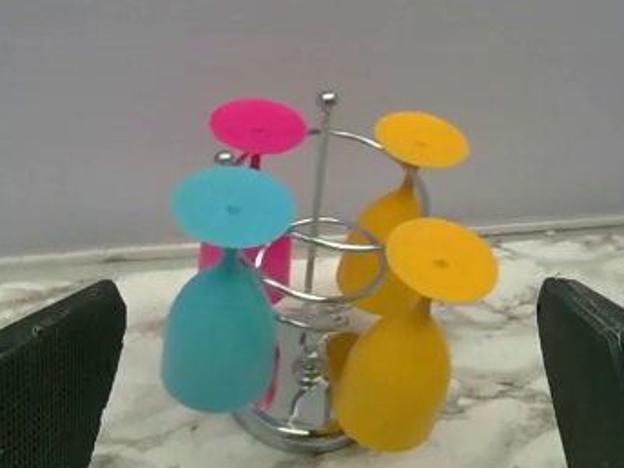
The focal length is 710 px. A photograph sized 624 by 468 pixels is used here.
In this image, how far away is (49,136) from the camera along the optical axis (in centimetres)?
67.8

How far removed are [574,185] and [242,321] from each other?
55.8 centimetres

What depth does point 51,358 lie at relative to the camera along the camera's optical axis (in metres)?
0.117

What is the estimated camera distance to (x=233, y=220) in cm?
43.3

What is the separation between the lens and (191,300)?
1.596 ft

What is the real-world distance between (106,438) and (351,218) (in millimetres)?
363

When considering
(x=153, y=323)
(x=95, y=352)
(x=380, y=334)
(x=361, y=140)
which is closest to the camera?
(x=95, y=352)

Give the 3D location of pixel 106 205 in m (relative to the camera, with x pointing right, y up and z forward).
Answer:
(-0.209, 0.029, 0.745)

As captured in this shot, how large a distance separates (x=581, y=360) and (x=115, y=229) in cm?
69.4

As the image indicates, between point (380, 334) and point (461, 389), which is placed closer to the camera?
point (380, 334)

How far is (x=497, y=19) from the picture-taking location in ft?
2.279

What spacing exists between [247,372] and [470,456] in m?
0.240

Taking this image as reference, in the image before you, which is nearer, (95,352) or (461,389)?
(95,352)

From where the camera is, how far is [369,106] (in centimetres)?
73.1

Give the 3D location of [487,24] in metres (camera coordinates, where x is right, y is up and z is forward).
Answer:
(0.176, 0.210, 0.696)

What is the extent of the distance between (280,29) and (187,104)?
0.114 metres

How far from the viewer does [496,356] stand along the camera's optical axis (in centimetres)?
71.3

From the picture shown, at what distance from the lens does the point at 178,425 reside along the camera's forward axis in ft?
2.043

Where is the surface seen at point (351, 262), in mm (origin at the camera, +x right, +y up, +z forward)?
(35, -25, 633)

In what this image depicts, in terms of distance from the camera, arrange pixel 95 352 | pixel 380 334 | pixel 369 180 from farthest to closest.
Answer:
pixel 369 180, pixel 380 334, pixel 95 352

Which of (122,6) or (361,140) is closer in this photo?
(361,140)

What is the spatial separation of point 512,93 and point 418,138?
254 mm

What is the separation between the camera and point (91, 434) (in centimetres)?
13.4
